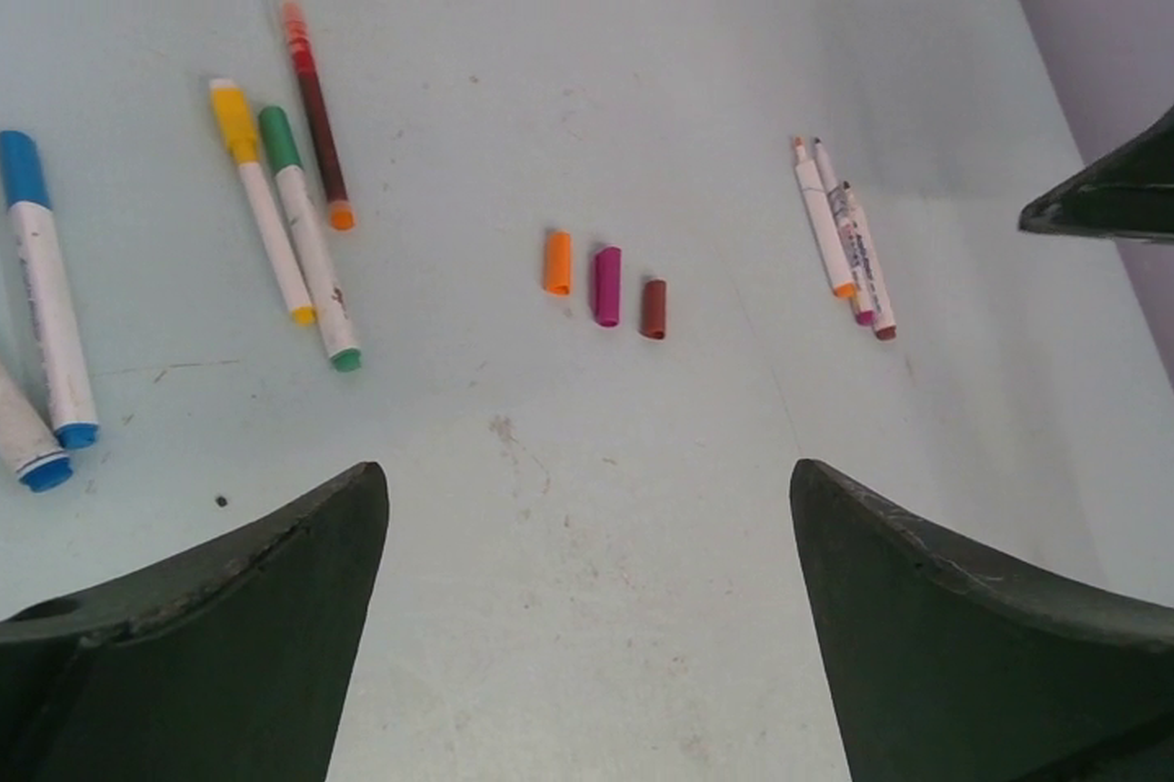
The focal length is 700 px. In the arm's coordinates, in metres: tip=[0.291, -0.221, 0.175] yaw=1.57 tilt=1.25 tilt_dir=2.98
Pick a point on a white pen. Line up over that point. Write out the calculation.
White pen: at (74, 423)
Going straight down, the gripper lands at: (420, 553)
Gap right in the image: about -0.126 m
Gap up in the image: about 0.038 m
Image right, in the arm's axes = (cos(yaw), sin(yaw)) = (cos(1.57), sin(1.57)) = (0.001, 1.000)
Image up, in the arm's axes = (-sin(yaw), cos(yaw)) = (-1.000, 0.001)
Move = gap right * image right + gap up * image up = -0.126 * (0.001, 1.000) + 0.038 * (-1.000, 0.001) = (-0.038, -0.126) m
Target = tip + move = (0.291, -0.221) + (-0.038, -0.126) = (0.253, -0.347) m
Distance to move = sqrt((-0.038)^2 + (-0.126)^2) = 0.132 m
Already lined up (within 0.02 m)? 0.132 >= 0.02, so no
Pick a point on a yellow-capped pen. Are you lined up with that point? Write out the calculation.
Yellow-capped pen: at (227, 98)
Going straight down, the gripper lands at: (420, 553)
Gap right in the image: about -0.099 m
Gap up in the image: about 0.183 m
Image right, in the arm's axes = (cos(yaw), sin(yaw)) = (cos(1.57), sin(1.57)) = (0.001, 1.000)
Image up, in the arm's axes = (-sin(yaw), cos(yaw)) = (-1.000, 0.001)
Move = gap right * image right + gap up * image up = -0.099 * (0.001, 1.000) + 0.183 * (-1.000, 0.001) = (-0.183, -0.099) m
Target = tip + move = (0.291, -0.221) + (-0.183, -0.099) = (0.108, -0.320) m
Distance to move = sqrt((-0.183)^2 + (-0.099)^2) = 0.208 m
Lined up (within 0.02 m)? 0.208 >= 0.02, so no
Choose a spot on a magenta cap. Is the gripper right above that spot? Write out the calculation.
Magenta cap: at (608, 260)
Going straight down, the gripper lands at: (420, 553)
Gap right in the image: about 0.082 m
Gap up in the image: about 0.150 m
Image right, in the arm's axes = (cos(yaw), sin(yaw)) = (cos(1.57), sin(1.57)) = (0.001, 1.000)
Image up, in the arm's axes = (-sin(yaw), cos(yaw)) = (-1.000, 0.001)
Move = gap right * image right + gap up * image up = 0.082 * (0.001, 1.000) + 0.150 * (-1.000, 0.001) = (-0.150, 0.082) m
Target = tip + move = (0.291, -0.221) + (-0.150, 0.082) = (0.141, -0.139) m
Distance to move = sqrt((-0.150)^2 + 0.082^2) = 0.171 m
Lined up (within 0.02 m)? 0.171 >= 0.02, so no
